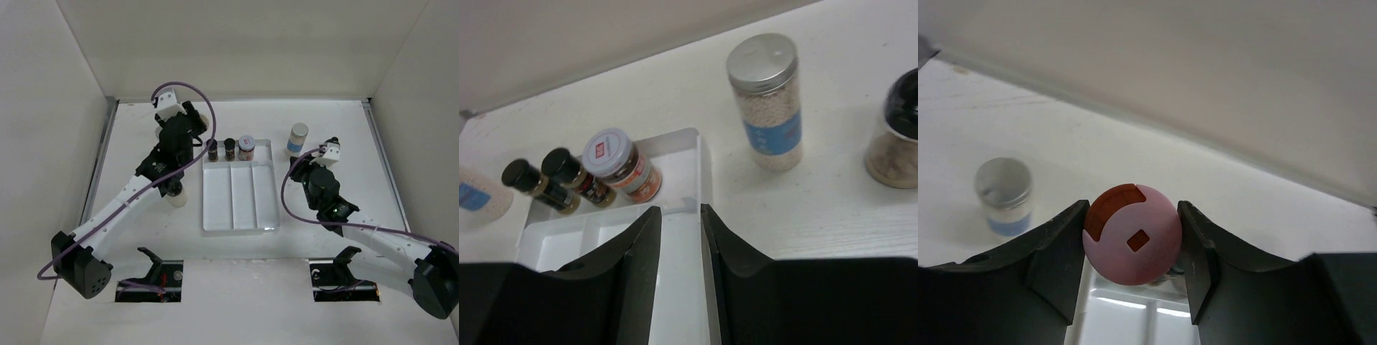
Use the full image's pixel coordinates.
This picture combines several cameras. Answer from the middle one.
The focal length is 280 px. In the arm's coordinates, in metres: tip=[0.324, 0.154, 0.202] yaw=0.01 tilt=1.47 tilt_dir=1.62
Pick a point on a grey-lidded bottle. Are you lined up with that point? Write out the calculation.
Grey-lidded bottle: pixel (769, 100)
Going straight down, the gripper lands at: (751, 284)
Gap right in the picture ≈ 0.057 m
Gap up in the picture ≈ 0.117 m
Picture right, in the arm's axes = (cos(yaw), sin(yaw)) = (cos(0.01), sin(0.01)) = (1.000, 0.010)
Picture up, in the arm's axes = (-sin(yaw), cos(yaw)) = (-0.010, 1.000)
Move = gap right × picture right + gap up × picture up = 0.057 × (1.000, 0.010) + 0.117 × (-0.010, 1.000) = (0.056, 0.118) m
Target = tip + move = (0.324, 0.154) + (0.056, 0.118) = (0.380, 0.272) m
Length of the move = √(0.056² + 0.118²) = 0.131 m
Lined up (within 0.02 m)? 0.131 ≥ 0.02, so no
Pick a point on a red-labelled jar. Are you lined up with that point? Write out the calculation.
Red-labelled jar: pixel (622, 169)
Going straight down, the gripper lands at: (751, 284)
Gap right in the picture ≈ -0.115 m
Gap up in the picture ≈ 0.118 m
Picture right, in the arm's axes = (cos(yaw), sin(yaw)) = (cos(0.01), sin(0.01)) = (1.000, 0.010)
Picture up, in the arm's axes = (-sin(yaw), cos(yaw)) = (-0.010, 1.000)
Move = gap right × picture right + gap up × picture up = -0.115 × (1.000, 0.010) + 0.118 × (-0.010, 1.000) = (-0.116, 0.117) m
Target = tip + move = (0.324, 0.154) + (-0.116, 0.117) = (0.208, 0.271) m
Length of the move = √((-0.116)² + 0.117²) = 0.165 m
Lined up (within 0.02 m)? 0.165 ≥ 0.02, so no
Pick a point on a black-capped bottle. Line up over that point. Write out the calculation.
Black-capped bottle: pixel (897, 136)
Going straight down, the gripper lands at: (751, 284)
Gap right in the picture ≈ 0.148 m
Gap up in the picture ≈ 0.085 m
Picture right, in the arm's axes = (cos(yaw), sin(yaw)) = (cos(0.01), sin(0.01)) = (1.000, 0.010)
Picture up, in the arm's axes = (-sin(yaw), cos(yaw)) = (-0.010, 1.000)
Move = gap right × picture right + gap up × picture up = 0.148 × (1.000, 0.010) + 0.085 × (-0.010, 1.000) = (0.147, 0.086) m
Target = tip + move = (0.324, 0.154) + (0.147, 0.086) = (0.471, 0.240) m
Length of the move = √(0.147² + 0.086²) = 0.170 m
Already lined up (within 0.02 m)? 0.170 ≥ 0.02, so no
